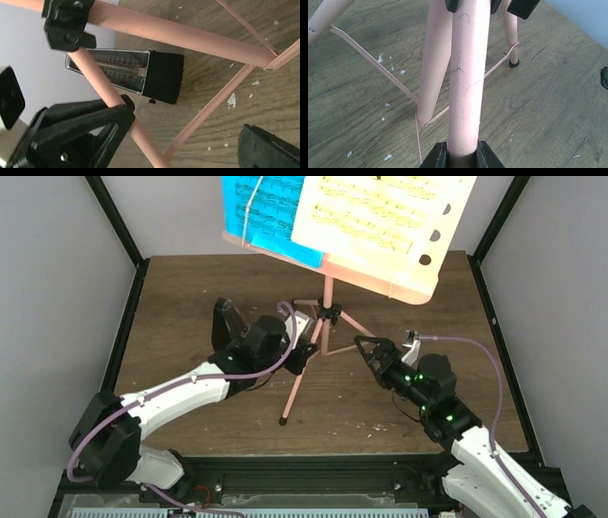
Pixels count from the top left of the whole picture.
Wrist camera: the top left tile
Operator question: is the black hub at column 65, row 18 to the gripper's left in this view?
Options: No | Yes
Yes
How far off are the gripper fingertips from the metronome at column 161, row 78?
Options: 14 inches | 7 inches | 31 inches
14 inches
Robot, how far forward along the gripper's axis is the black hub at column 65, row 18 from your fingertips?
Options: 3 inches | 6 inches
3 inches
